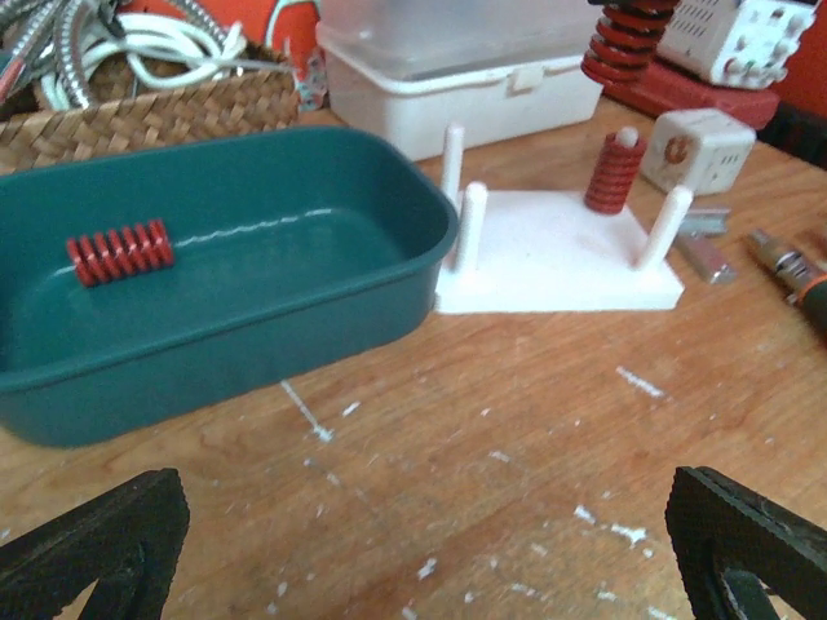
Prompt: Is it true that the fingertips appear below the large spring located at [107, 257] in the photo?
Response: yes

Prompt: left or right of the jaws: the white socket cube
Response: right

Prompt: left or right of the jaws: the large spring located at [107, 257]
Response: left

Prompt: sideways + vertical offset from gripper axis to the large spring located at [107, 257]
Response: 18.6 cm left, 2.3 cm down

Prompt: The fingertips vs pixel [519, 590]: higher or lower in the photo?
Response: higher

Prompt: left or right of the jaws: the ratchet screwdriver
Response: right

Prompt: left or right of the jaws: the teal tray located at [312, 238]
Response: left

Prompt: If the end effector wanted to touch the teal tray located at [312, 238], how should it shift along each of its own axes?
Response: 8.0 cm left, 3.0 cm down, 26.4 cm forward

